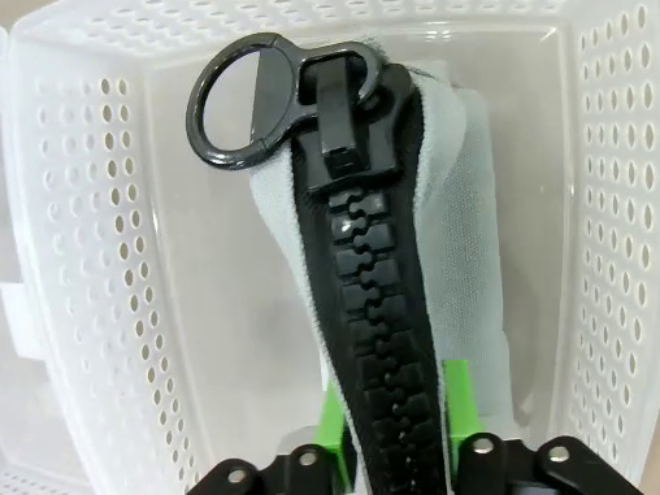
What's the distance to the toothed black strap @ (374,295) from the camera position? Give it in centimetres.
Roughly 10.2 centimetres
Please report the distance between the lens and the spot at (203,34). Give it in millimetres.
Roughly 168 millimetres
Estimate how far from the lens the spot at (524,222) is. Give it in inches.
Roughly 7.1 inches
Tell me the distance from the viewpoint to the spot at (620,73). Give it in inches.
Roughly 4.8 inches
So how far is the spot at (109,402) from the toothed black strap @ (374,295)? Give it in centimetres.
Roughly 14.2 centimetres
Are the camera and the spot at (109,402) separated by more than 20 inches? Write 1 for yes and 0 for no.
0
